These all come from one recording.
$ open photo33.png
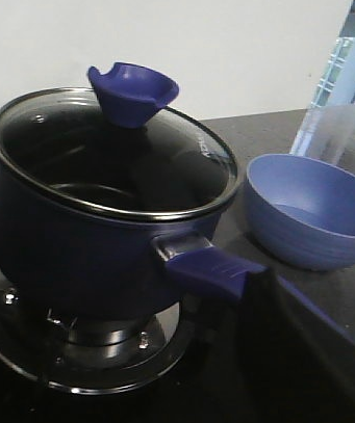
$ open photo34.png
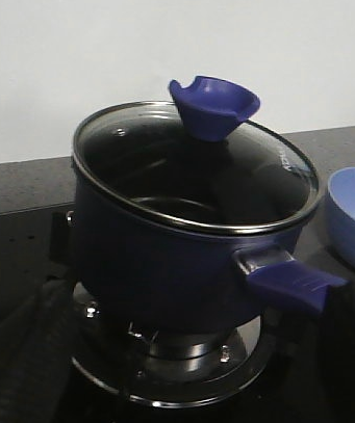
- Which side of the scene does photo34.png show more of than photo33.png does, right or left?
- Left.
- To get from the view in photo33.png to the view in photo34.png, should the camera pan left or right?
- Left.
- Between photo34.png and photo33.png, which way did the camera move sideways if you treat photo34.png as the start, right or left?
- Right.
